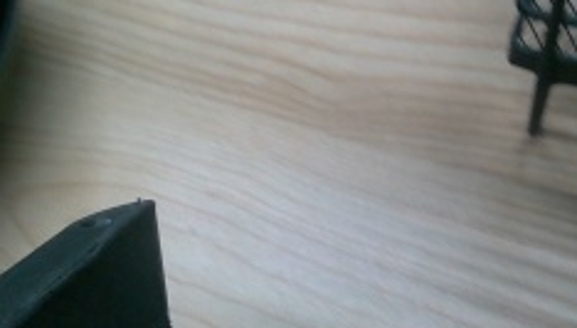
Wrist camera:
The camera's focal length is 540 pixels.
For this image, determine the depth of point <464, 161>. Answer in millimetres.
Approx. 128 millimetres

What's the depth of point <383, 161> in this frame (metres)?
Approx. 0.134 metres

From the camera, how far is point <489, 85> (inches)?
Approx. 5.5 inches

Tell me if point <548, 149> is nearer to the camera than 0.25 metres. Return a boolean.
True

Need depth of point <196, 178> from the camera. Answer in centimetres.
Approx. 14.4 centimetres

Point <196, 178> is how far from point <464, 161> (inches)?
Approx. 2.7 inches

